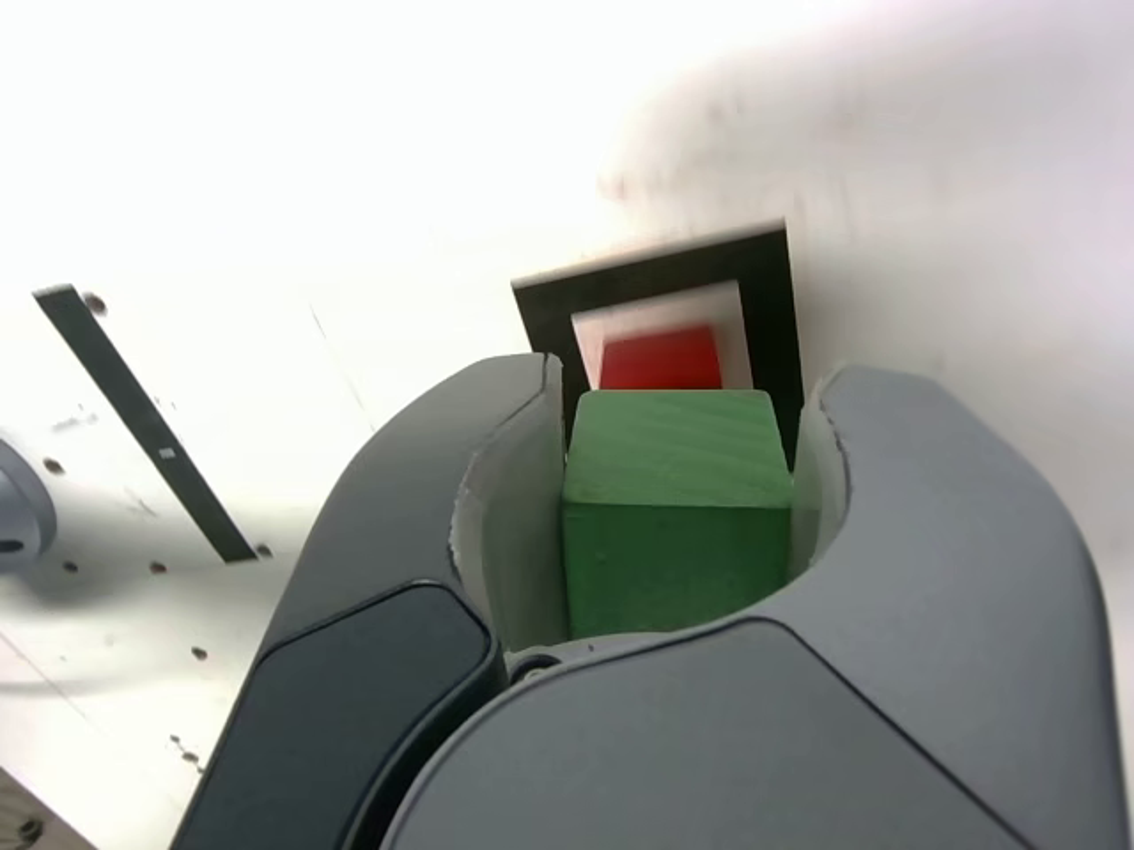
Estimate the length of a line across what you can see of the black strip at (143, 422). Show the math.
Actual size: about 14.8 cm
Edge pixels: (52, 289), (239, 561)
Apparent size = sqrt((239 - 52)^2 + (561 - 289)^2) = 330 px
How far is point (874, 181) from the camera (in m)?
0.221
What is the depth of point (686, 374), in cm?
22.9
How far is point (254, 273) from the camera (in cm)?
26.1
